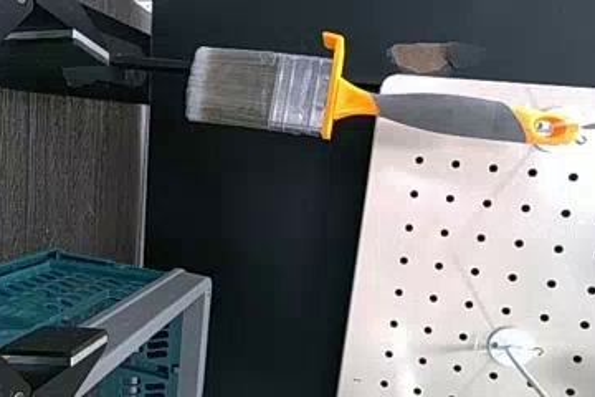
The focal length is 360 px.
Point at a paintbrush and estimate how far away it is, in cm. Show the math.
Pixel: (257, 90)
Opposite edges: (191, 67), (571, 120)
Size in pixels = sqrt((571 - 191)^2 + (120 - 67)^2) = 384 px
Physical size: about 26.2 cm
Distance from the camera = focal length * physical size / size in pixels = 360 * 26.2 / 384 = 24.6 cm
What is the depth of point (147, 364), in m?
0.30
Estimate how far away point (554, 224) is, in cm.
29.3
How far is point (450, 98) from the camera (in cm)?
24.6
